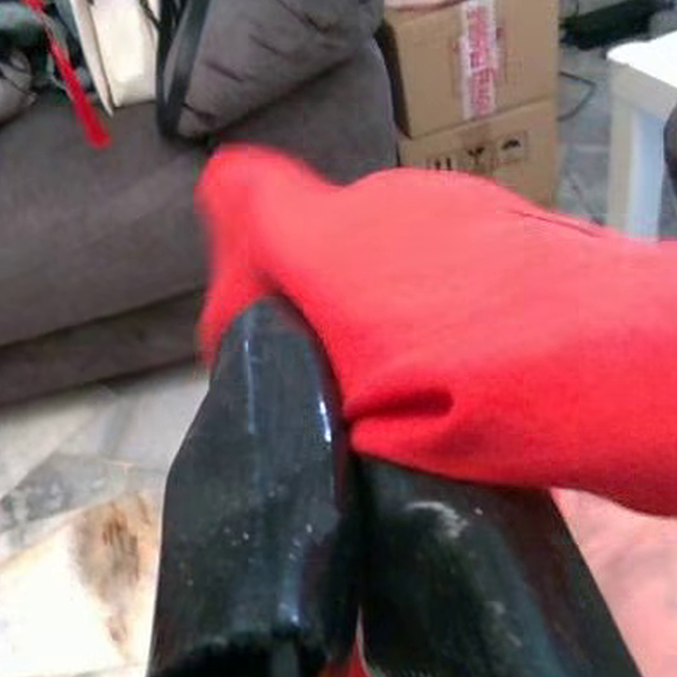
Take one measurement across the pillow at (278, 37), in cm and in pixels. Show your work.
Actual size ≈ 18.7 cm
Edge pixels: (198, 37), (367, 37)
Apparent size = 367 - 198 = 169 px
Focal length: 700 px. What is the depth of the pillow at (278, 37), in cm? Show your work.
Depth = focal length × actual size / apparent size = 700 × 18.7 / 169 = 77.5 cm
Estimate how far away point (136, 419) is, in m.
1.156
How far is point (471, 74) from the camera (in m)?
1.003
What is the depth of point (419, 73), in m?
1.001
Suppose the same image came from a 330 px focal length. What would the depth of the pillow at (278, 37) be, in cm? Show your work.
Depth = focal length × actual size / apparent size = 330 × 18.7 / 169 = 36.5 cm
